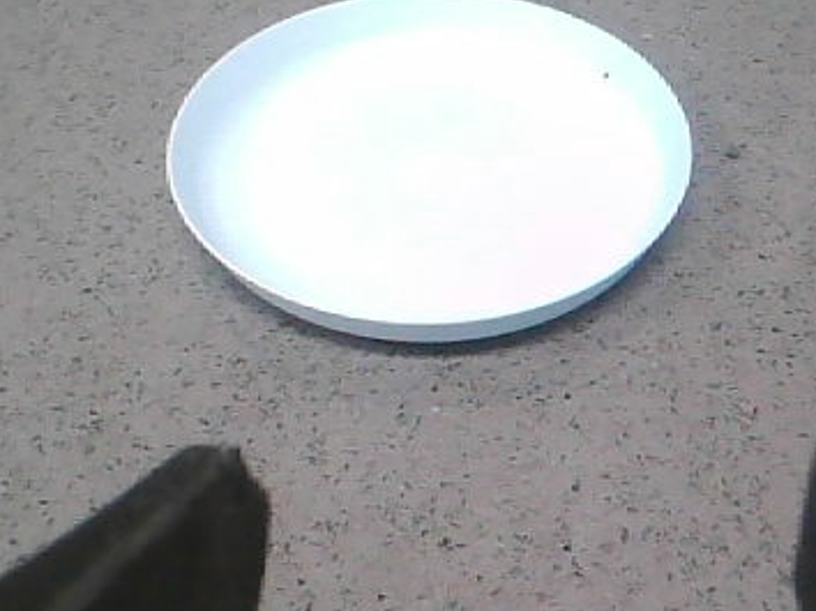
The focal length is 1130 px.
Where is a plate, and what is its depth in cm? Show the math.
Position in the image: (420, 167)
Opposite edges: (169, 166), (690, 166)
Size in the image = 690 - 169 = 521 px
Actual size ~ 18.1 cm
Distance = focal length * actual size / size in the image = 1130 * 18.1 / 521 = 39.3 cm
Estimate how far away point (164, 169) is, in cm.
42.0
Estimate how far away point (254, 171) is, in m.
0.42
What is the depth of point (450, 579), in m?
0.30
